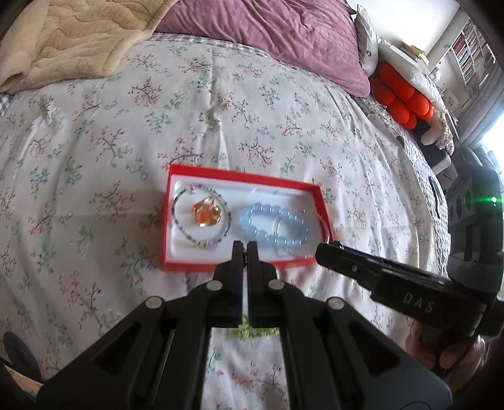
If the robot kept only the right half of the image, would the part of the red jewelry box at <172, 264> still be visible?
No
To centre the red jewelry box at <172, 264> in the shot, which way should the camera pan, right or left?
Left
